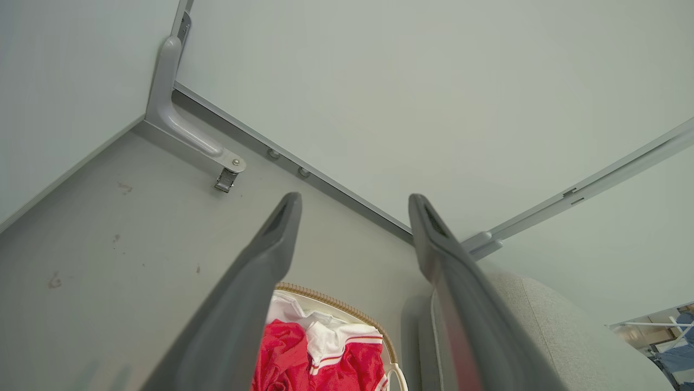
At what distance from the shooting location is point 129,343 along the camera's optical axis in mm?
365

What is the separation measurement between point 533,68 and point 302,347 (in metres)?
0.64

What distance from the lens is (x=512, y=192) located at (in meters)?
0.71

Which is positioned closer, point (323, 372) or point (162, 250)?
point (323, 372)

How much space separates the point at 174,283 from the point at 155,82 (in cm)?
34.3

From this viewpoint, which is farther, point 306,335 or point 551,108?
point 551,108

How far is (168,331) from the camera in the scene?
0.40m

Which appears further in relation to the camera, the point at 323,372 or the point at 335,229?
the point at 335,229

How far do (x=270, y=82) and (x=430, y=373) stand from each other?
28.27 inches

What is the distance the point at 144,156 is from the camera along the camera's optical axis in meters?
0.53

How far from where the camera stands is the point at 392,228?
0.92 metres

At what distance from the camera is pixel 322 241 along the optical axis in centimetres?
69.5

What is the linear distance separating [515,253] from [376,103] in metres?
0.72

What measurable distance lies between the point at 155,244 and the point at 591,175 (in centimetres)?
99.6

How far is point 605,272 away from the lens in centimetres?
90.3

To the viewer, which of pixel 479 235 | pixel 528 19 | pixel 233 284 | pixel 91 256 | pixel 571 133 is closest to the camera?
pixel 233 284

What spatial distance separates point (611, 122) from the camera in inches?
21.90

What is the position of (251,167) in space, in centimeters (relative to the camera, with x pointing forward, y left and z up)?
(68.7, 24.8, 5.1)

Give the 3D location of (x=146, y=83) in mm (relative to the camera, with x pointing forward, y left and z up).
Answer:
(422, 331, 171)

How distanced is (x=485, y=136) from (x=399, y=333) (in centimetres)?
53.6

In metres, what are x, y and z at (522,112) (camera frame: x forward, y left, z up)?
(0.562, -0.379, 0.162)

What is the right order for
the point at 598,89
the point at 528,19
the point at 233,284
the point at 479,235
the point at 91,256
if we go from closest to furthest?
the point at 233,284 < the point at 91,256 < the point at 528,19 < the point at 598,89 < the point at 479,235

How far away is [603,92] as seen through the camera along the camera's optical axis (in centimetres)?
51.4
